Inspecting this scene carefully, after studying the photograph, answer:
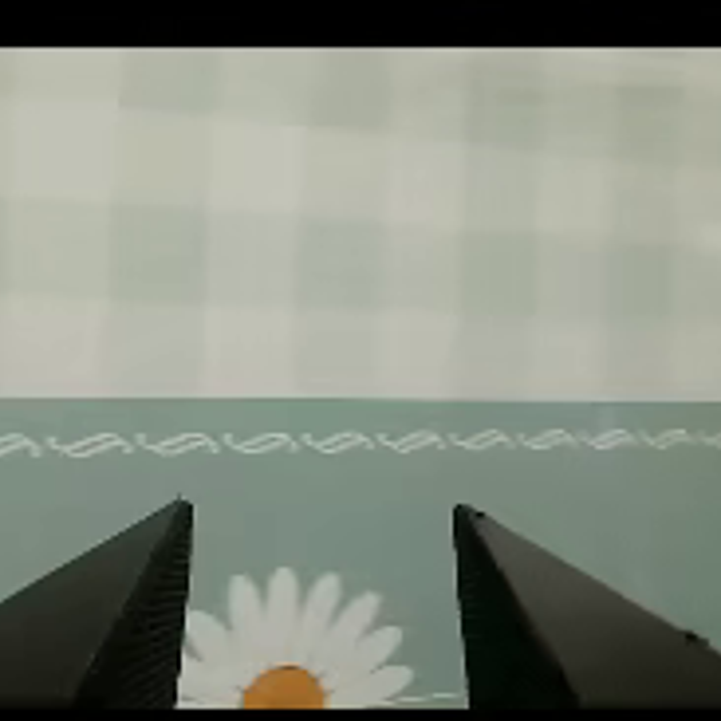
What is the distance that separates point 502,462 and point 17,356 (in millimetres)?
214

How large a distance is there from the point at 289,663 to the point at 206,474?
86mm

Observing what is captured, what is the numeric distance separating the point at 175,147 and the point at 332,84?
0.248 ft

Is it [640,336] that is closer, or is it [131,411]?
[131,411]

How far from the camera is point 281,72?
1.325ft

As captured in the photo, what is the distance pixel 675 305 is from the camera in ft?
1.547

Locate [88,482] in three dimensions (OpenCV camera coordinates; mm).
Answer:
(-105, 47, 363)

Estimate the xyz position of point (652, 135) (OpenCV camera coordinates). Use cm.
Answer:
(14.2, -11.0, 47.0)

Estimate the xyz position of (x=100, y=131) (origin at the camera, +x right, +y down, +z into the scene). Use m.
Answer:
(-0.103, -0.090, 0.375)

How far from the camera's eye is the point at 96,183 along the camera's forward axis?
1.224ft

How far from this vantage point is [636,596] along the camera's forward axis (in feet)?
1.487

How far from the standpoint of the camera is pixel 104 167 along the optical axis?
37.5 cm

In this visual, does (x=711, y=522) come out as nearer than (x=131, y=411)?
No

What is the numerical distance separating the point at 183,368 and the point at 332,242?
8.4 cm

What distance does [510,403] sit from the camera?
0.434 metres

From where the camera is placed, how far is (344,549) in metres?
0.400

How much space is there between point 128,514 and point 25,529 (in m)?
0.038

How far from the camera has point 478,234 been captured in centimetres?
43.3

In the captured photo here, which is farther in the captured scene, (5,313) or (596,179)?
(596,179)

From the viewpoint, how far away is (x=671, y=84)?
475 millimetres

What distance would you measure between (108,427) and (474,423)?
161 mm
